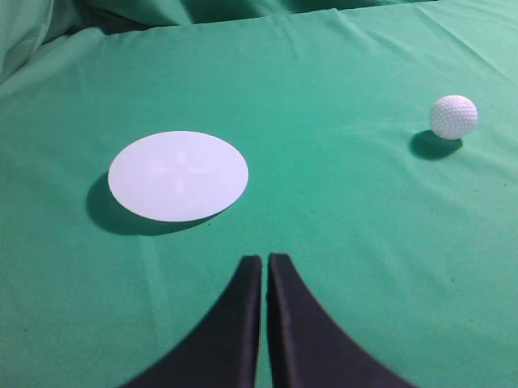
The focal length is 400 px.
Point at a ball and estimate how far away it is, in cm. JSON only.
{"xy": [453, 116], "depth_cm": 35.0}
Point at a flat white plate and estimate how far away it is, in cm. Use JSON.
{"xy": [178, 175], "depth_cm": 34.6}
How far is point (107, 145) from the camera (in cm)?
40.2
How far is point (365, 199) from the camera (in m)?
0.319
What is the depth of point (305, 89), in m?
0.468
